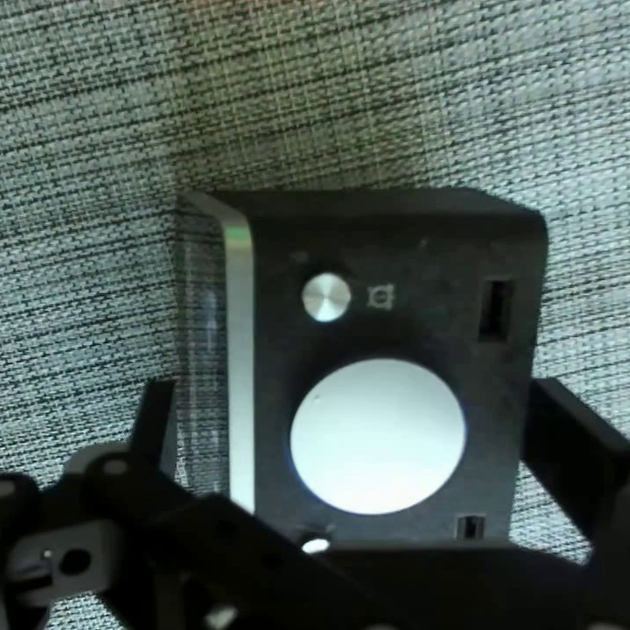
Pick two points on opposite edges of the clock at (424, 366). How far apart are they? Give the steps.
Actual span ≈ 6.8 cm
Endpoints: (227, 369), (531, 365)
Span in the image = √((531 - 227)² + (369 - 365)²) = 304 px
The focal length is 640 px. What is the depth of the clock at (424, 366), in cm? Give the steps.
Depth = focal length × actual span / span in the image = 640 × 6.8 / 304 = 14.3 cm
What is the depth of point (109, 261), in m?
0.202
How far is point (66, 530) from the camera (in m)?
0.111
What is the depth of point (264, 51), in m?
0.183
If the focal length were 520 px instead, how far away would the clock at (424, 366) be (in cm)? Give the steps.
Depth = focal length × actual span / span in the image = 520 × 6.8 / 304 = 11.6 cm
